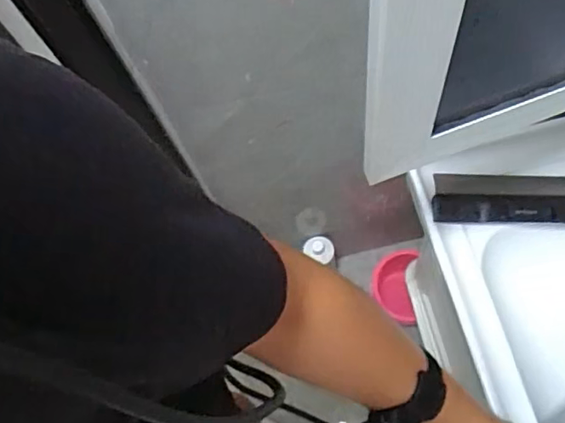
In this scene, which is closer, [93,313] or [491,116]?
[93,313]

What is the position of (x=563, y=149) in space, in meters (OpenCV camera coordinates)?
(0.438, -0.096, 0.804)

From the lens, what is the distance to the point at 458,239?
0.788 metres

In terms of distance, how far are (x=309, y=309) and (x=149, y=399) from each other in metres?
0.121

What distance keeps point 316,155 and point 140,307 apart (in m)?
0.643

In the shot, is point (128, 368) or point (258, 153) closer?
point (128, 368)

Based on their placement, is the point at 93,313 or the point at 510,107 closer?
the point at 93,313

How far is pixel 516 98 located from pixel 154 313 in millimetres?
314

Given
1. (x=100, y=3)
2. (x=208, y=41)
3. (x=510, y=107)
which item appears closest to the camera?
(x=510, y=107)

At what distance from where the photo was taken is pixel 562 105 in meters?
0.456

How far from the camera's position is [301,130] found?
87.2cm

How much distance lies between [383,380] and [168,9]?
16.95 inches

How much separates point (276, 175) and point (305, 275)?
0.578 meters

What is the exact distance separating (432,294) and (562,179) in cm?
42.1

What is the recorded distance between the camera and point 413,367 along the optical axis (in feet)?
1.589

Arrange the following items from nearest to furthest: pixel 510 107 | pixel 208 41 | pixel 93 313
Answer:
pixel 93 313
pixel 510 107
pixel 208 41

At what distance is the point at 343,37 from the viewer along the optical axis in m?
0.690

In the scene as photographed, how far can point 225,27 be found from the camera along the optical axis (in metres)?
0.639

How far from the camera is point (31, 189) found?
300 mm

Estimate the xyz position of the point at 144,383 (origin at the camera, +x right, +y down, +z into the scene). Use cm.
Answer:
(-7.5, 9.6, 34.4)

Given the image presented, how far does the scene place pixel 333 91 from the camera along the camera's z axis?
80.0cm

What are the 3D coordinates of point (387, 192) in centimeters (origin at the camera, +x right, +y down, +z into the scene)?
(22.7, -4.1, 117.3)

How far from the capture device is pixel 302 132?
0.878m
